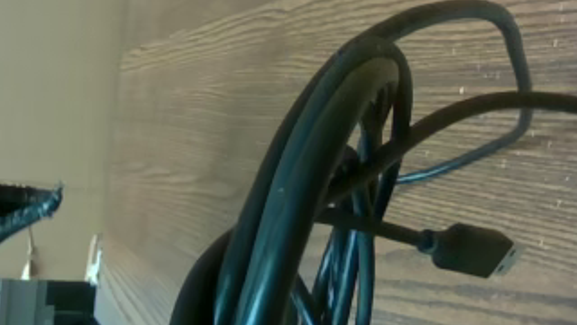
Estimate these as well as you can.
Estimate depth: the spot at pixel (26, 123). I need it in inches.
Looks like 34.3 in.

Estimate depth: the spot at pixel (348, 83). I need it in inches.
Looks like 3.5 in.

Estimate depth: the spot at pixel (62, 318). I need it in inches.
Looks like 136.7 in.

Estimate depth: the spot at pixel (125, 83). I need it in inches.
Looks like 35.1 in.

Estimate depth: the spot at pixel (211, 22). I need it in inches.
Looks like 24.4 in.

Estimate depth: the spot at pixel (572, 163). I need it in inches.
Looks like 10.3 in.

